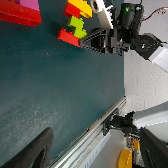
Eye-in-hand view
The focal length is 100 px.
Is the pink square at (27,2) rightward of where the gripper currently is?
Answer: no
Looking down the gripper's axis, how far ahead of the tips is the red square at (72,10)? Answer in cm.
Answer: Estimated 19.1 centimeters.
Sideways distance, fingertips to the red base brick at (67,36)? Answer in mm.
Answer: 69 millimeters to the left, approximately.
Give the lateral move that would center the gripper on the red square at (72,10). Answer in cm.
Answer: For the red square at (72,10): 5.5 centimeters to the left.
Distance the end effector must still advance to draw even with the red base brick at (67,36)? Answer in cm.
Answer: 18.0 centimeters.
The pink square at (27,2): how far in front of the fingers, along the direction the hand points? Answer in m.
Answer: It's 0.137 meters.
